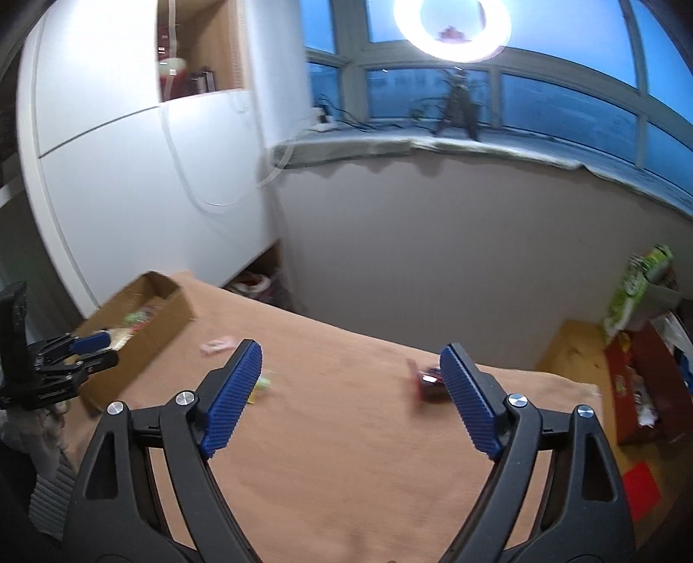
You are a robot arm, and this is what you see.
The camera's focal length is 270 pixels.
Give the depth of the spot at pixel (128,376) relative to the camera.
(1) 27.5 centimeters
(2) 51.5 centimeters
1

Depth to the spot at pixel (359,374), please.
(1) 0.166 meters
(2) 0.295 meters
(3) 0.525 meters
2

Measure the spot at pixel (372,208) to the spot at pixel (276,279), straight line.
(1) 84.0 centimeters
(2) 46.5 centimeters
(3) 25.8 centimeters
2

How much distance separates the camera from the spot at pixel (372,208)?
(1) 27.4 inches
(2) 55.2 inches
1

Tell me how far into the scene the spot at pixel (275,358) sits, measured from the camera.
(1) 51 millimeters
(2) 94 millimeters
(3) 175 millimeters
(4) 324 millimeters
4

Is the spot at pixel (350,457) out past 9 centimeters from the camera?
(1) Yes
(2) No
1

